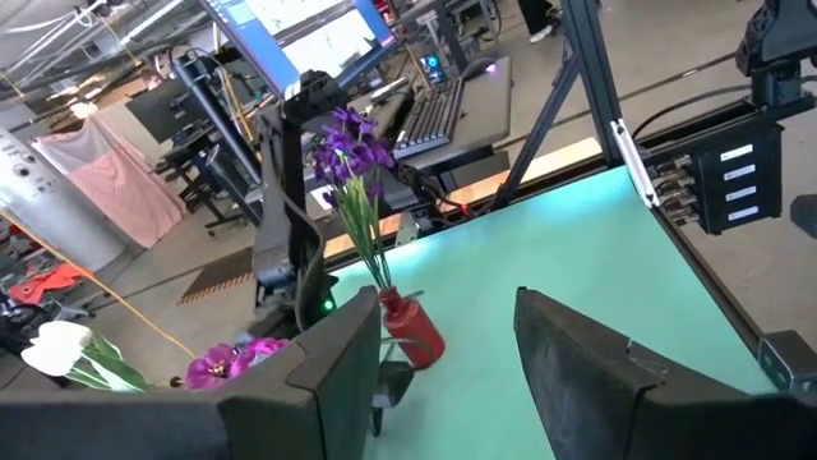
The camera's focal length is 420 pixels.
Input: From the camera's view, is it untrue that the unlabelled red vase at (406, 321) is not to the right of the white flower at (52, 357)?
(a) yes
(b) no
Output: (a) yes
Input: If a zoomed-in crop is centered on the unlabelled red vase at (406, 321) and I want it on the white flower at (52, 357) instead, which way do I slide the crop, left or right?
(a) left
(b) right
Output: (a) left
